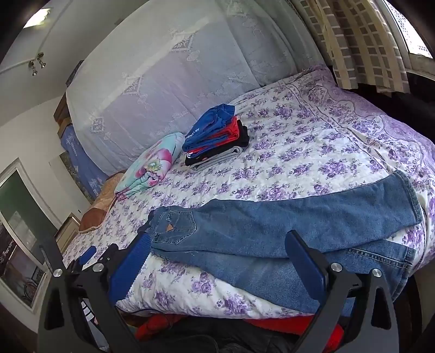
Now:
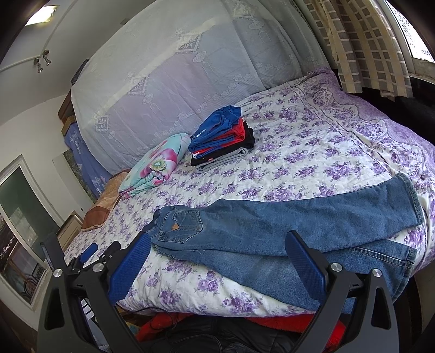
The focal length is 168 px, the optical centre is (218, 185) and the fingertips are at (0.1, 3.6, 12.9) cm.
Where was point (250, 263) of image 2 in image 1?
[243, 264]
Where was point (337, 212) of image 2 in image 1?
[332, 212]
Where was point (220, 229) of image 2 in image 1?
[213, 230]
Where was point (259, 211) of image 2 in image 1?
[252, 211]
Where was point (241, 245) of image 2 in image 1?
[234, 246]
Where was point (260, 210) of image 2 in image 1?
[253, 210]
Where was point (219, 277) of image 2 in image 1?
[212, 279]
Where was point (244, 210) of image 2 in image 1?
[237, 210]
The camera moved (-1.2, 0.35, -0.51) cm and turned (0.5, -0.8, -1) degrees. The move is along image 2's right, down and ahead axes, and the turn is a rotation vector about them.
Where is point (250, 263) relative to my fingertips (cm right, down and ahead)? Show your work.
Same point in image 1: (243, 264)
Lens distortion: small
With the camera's turn undone = (243, 264) rotated by (-0.5, 0.8, 1) degrees = (244, 266)
Disparity in x = 244 - 250 = -6 px, too small to triangulate
Depth ≈ 26.4 cm
Right of the camera ≈ 5.4 cm
Down from the camera ≈ 13.5 cm
Offset = (right, down, depth) - fingertips = (5.4, 13.5, 26.4) - (0.1, 3.6, 12.9) = (5.3, 9.9, 13.5) cm
Would closing now pinch that exact spot? no
